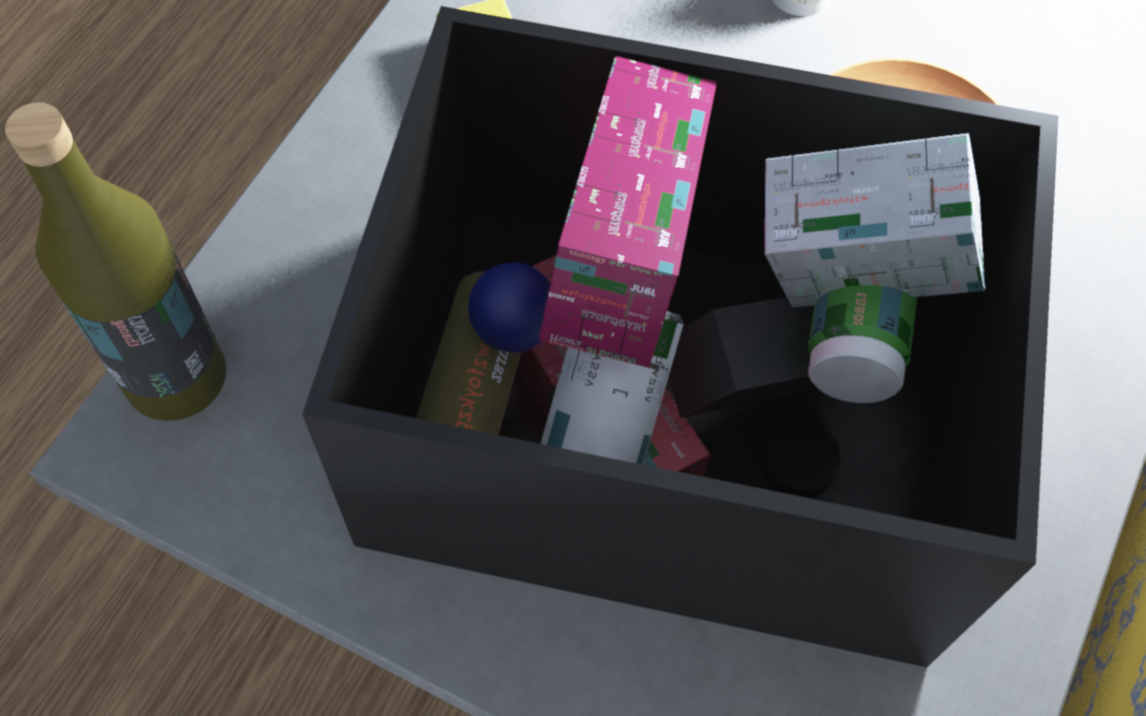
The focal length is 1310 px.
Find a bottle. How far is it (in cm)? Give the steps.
Location: (117, 275)
Edges: (57, 294), (161, 225)
Apparent size = sqrt((161 - 57)**2 + (294 - 225)**2) = 125 px
Actual size ~ 7.4 cm
Distance = focal length * actual size / apparent size = 1310 * 7.4 / 125 = 77.6 cm
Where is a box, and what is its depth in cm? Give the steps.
Location: (629, 214)
Edges: (573, 197), (687, 226)
Apparent size = sqrt((687 - 573)**2 + (226 - 197)**2) = 118 px
Actual size ~ 6.6 cm
Distance = focal length * actual size / apparent size = 1310 * 6.6 / 118 = 73.3 cm
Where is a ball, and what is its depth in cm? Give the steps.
Location: (508, 307)
Edges: (501, 350), (513, 263)
Apparent size = sqrt((513 - 501)**2 + (350 - 263)**2) = 88 px
Actual size ~ 5.4 cm
Distance = focal length * actual size / apparent size = 1310 * 5.4 / 88 = 80.4 cm
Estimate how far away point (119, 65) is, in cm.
195.0
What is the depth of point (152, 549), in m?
1.61
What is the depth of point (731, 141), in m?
0.90
